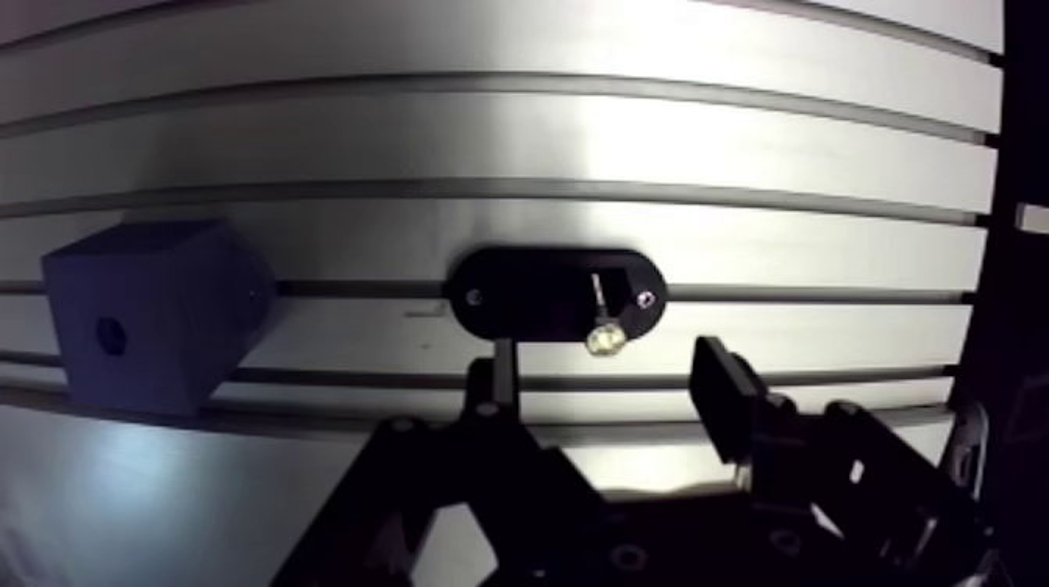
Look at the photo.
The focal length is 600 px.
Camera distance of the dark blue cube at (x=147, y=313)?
22.1 centimetres.
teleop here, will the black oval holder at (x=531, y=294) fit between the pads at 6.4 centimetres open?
Yes.
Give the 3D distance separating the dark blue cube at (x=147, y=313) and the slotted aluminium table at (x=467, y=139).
16.2 centimetres.
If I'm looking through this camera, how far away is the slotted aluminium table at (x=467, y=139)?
26.8 centimetres.
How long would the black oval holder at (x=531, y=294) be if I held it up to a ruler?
10.5 centimetres.
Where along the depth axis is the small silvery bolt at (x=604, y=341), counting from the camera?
24.6 centimetres.
